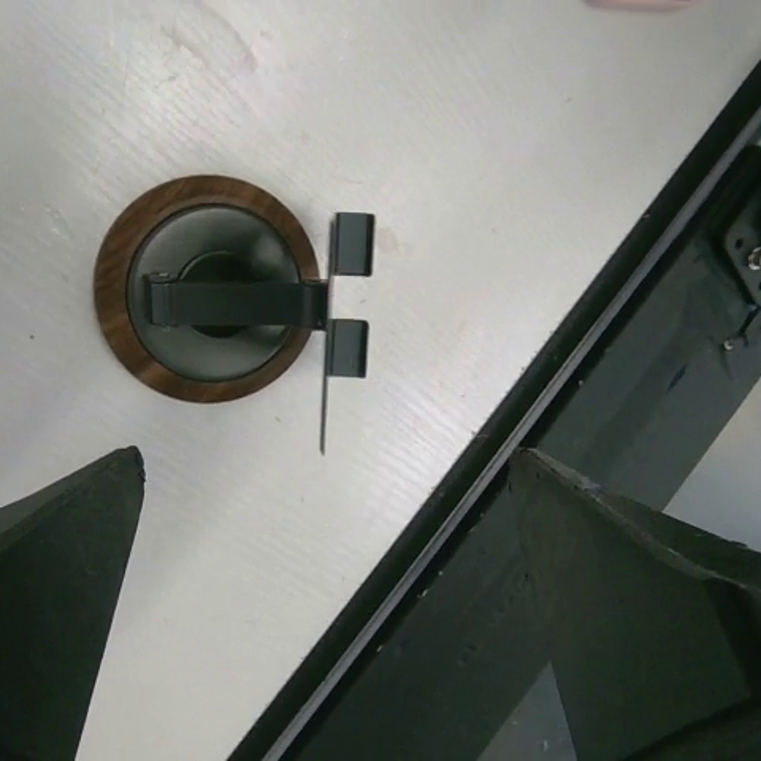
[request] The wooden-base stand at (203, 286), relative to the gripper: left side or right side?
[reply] Left.
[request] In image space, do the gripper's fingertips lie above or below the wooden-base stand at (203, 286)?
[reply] Below.
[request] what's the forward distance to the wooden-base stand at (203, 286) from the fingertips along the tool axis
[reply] Approx. 0.094 m.
